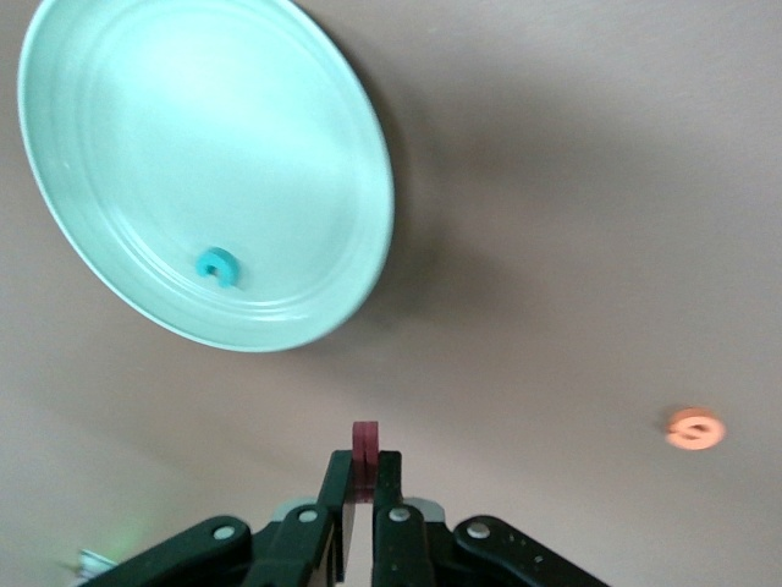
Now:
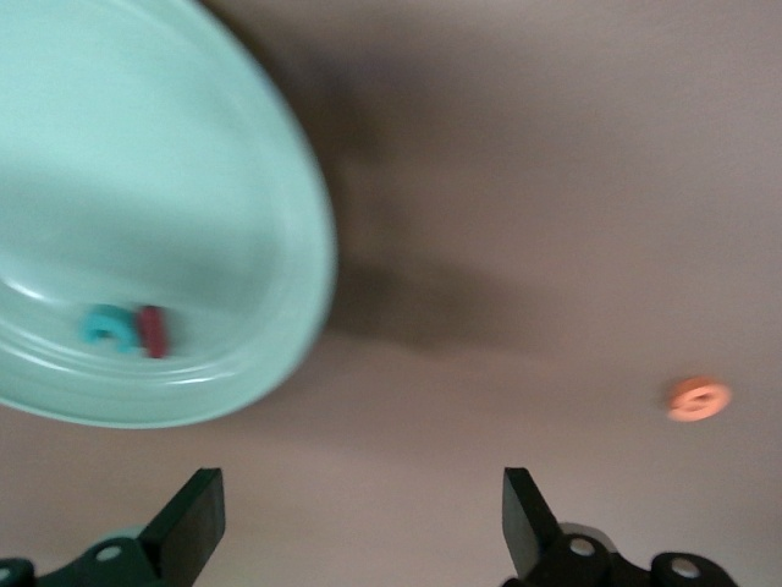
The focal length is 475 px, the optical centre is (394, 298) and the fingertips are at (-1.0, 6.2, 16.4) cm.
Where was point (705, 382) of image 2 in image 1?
[703, 414]
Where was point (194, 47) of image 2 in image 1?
[322, 69]
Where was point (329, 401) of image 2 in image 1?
[366, 362]
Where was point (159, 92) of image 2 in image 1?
[292, 96]
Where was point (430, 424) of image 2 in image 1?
[448, 400]
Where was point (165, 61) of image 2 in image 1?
[300, 76]
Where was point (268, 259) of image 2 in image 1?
[343, 235]
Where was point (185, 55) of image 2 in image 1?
[315, 73]
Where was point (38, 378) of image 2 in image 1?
[161, 297]
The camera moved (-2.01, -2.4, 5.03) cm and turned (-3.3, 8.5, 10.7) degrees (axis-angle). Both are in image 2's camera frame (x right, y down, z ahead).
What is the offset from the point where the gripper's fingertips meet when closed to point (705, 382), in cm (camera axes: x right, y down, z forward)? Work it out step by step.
Match in image 1: (703, 414)
Lens distortion: small
Without the rotation = (703, 414) rotated by (3.3, -8.5, -10.7) degrees = (621, 330)
Disparity in x = 621 - 705 = -84 px
Pixels from centre = 621 - 394 = 227 px
Depth = (focal length * move right - pixels from centre * move ahead) / disparity = (475 * (-2.01) - 227 * 5.03) / (-84) = (-954.75 - 1141.81) / (-84) = -2096.56 / (-84) = 25.0 cm
Right of the camera ~ 16.5 cm
Down from the camera ~ 4.5 cm
From the fingertips = (right, down, depth) - fingertips = (16.5, 4.5, 25.0) - (-1.0, 6.2, 16.4) = (17.5, -1.7, 8.6) cm
Is that point where the fingertips would close? no
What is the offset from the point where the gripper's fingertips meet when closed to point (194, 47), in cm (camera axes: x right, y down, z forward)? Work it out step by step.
Match in image 1: (322, 69)
Lens distortion: small
Without the rotation = (322, 69) rotated by (3.3, -8.5, -10.7) degrees = (197, 49)
Disparity in x = 197 - 194 = 3 px, too small to triangulate
Estimated depth ~ 14.8 cm
Right of the camera = (x - centre x) * depth / focal length = (194 - 394) * 14.8 / 475 = -6.2 cm
Down from the camera = (y - centre y) * depth / focal length = (47 - 298) * 14.8 / 475 = -7.8 cm
From the fingertips = (right, down, depth) - fingertips = (-6.2, -7.8, 14.8) - (-1.0, 6.2, 16.4) = (-5.2, -14.0, -1.6) cm
Is that point where the fingertips would close? no
